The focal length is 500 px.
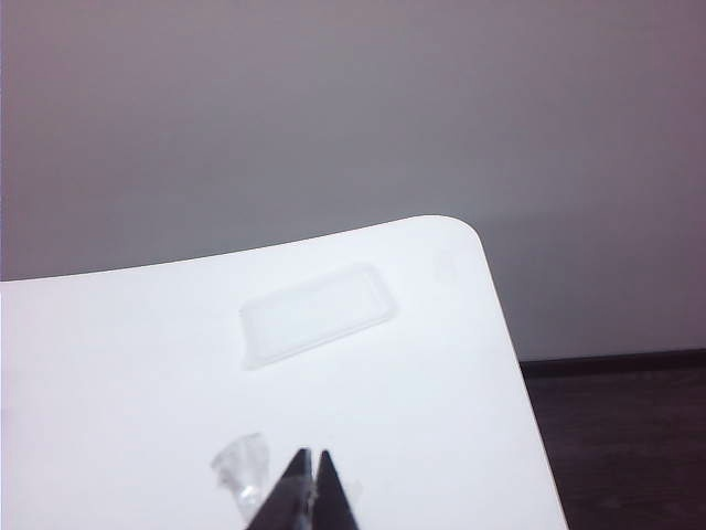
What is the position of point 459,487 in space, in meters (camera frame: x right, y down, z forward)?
(0.055, 0.124, 0.278)

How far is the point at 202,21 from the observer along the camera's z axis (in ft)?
2.17

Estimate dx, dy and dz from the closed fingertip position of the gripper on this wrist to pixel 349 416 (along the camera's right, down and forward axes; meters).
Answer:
(0.002, 0.062, 0.229)

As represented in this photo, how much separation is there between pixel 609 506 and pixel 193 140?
101.6 centimetres

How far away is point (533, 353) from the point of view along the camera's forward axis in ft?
3.62

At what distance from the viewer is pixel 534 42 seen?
67.5cm

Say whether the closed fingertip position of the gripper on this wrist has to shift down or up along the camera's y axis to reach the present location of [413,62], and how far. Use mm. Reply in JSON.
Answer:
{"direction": "up", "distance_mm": 313}

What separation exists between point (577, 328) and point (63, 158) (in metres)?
1.00

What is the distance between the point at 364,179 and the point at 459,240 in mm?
392

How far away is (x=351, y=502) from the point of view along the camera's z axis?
282 millimetres

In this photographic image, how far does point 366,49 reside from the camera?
682 millimetres

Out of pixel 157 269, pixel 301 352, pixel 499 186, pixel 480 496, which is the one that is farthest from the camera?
pixel 499 186

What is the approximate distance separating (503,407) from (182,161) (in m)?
0.66

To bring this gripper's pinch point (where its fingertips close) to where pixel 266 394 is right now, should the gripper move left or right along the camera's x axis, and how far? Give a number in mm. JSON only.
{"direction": "left", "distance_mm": 56}

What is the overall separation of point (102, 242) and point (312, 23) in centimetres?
53.9

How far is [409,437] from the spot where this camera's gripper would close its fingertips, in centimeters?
22.5

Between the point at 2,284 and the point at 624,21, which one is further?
the point at 624,21

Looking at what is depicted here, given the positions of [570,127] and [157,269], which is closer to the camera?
[157,269]

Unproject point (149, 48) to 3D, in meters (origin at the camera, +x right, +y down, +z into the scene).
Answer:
(-0.284, -0.292, 0.683)

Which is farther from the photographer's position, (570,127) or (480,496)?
(570,127)

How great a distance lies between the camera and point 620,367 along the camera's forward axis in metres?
1.15

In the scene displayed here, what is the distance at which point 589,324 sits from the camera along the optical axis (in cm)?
103.8

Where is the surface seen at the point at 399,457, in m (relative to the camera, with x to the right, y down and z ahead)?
(0.024, 0.115, 0.297)

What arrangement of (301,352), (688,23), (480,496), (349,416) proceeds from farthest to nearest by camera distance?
(688,23), (301,352), (349,416), (480,496)

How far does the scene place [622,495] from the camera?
99.4 cm

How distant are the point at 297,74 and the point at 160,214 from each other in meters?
0.35

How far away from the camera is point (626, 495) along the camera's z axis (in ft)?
3.26
